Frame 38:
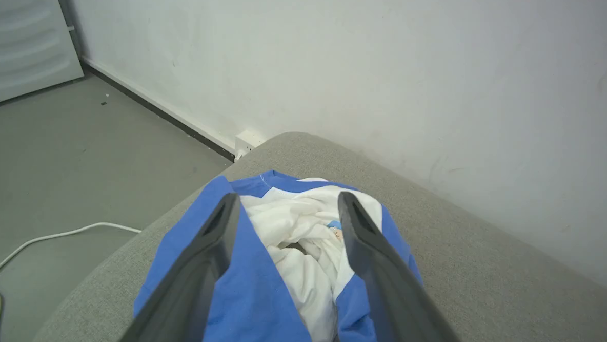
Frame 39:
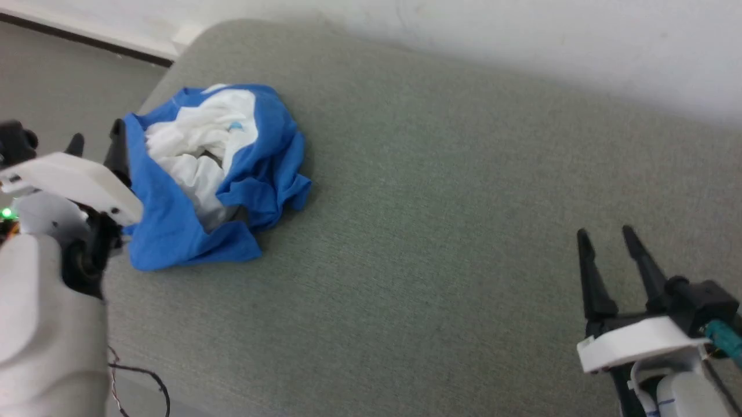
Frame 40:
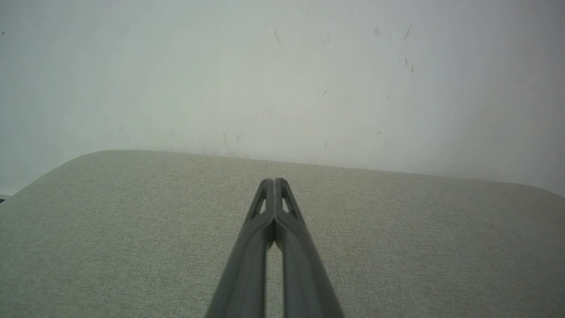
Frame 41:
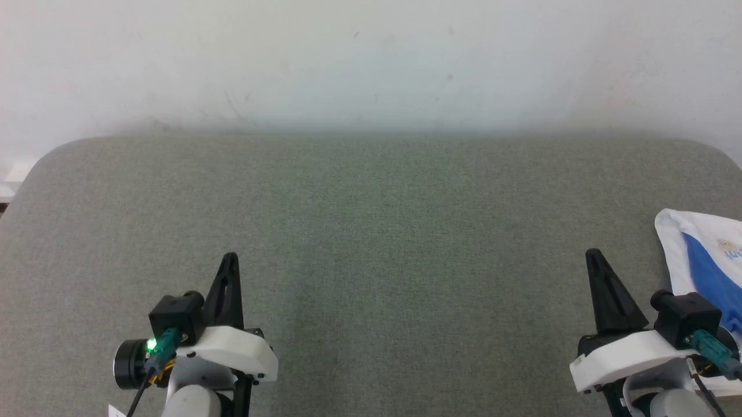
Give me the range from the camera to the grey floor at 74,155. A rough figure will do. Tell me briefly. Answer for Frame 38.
80cm, roughly.

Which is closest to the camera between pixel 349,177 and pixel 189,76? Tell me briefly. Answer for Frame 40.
The closer one is pixel 349,177.

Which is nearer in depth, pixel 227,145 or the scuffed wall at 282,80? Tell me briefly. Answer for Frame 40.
The scuffed wall at 282,80 is closer.

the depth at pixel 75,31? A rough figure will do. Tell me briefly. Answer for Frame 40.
Maybe 46cm.

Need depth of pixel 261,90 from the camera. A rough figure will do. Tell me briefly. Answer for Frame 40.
About 50cm from the camera.

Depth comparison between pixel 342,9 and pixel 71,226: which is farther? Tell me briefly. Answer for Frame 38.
The farther one is pixel 71,226.

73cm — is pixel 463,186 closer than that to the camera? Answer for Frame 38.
yes

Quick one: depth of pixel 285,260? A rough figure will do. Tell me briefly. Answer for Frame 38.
Somewhere near 23cm.

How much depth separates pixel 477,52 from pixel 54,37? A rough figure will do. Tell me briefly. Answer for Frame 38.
Pixel 54,37 is farther by 53cm.

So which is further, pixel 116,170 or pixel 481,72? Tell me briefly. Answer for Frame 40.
Pixel 481,72 sits farther back.

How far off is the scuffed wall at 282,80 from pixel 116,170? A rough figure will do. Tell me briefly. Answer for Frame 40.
Best guess: 37cm.

